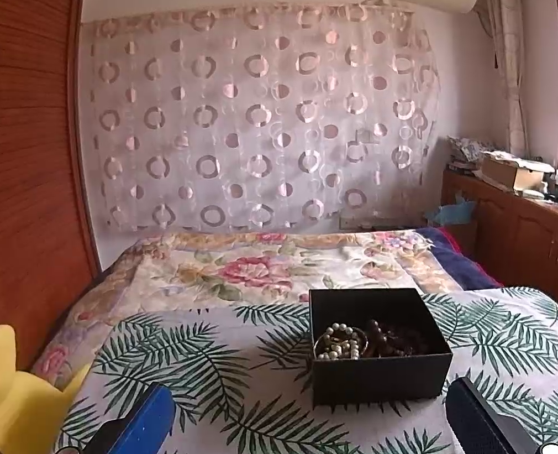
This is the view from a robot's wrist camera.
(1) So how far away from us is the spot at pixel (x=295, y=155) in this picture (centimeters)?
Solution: About 213 centimeters
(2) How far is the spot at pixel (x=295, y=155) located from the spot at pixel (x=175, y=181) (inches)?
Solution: About 30 inches
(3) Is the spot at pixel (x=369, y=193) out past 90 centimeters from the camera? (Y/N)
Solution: Y
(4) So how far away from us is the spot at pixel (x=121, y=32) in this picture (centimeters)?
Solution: About 179 centimeters
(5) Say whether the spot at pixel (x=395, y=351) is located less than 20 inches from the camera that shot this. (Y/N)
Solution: Y
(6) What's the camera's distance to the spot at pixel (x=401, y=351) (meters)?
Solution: About 0.32 meters
